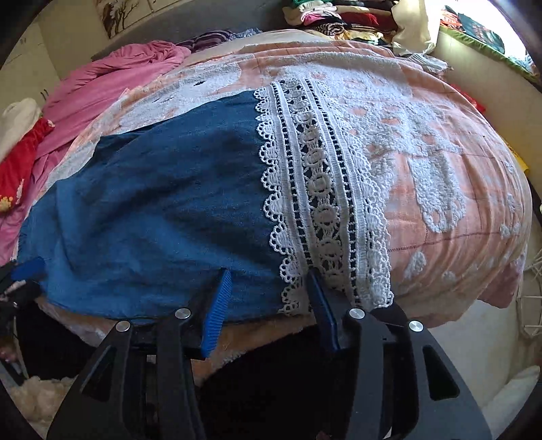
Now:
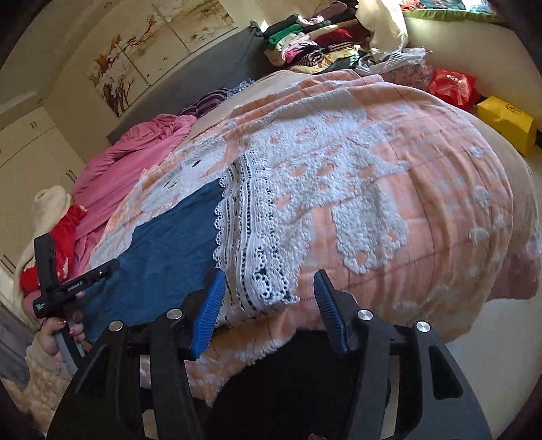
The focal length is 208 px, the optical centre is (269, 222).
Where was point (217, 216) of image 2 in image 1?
[259, 127]
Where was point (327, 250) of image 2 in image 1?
[407, 199]
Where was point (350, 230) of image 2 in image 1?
[426, 186]
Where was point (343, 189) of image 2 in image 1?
[412, 145]
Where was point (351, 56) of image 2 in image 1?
[370, 40]
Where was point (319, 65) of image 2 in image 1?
[335, 37]
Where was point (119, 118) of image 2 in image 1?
[109, 40]
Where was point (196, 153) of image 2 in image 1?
[200, 74]
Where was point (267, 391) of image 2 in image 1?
[322, 371]
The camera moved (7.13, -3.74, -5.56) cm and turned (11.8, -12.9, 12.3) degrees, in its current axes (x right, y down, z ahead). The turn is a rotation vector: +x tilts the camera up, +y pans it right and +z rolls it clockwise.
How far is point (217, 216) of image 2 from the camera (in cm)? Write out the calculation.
In image 1: (259, 127)
Lens distortion: too large to triangulate
Estimated depth: about 22.2 cm
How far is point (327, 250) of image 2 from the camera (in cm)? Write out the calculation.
In image 1: (407, 199)
Lens distortion: too large to triangulate
Estimated depth: about 15.3 cm
